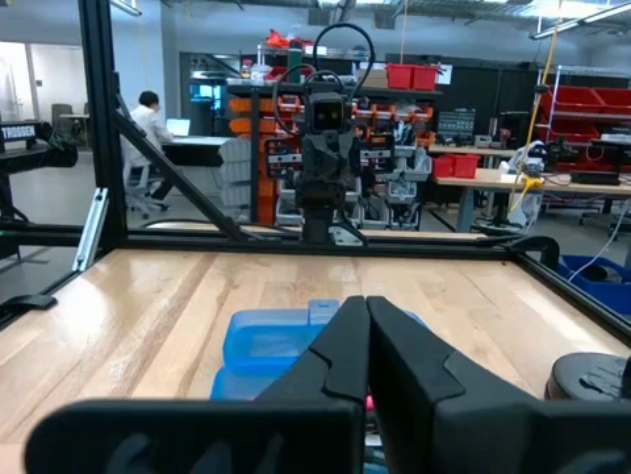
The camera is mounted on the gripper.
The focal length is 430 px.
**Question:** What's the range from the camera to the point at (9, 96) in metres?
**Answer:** roughly 4.36 m

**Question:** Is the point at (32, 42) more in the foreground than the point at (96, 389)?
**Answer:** no

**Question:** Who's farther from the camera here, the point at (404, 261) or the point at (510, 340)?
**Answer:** the point at (404, 261)

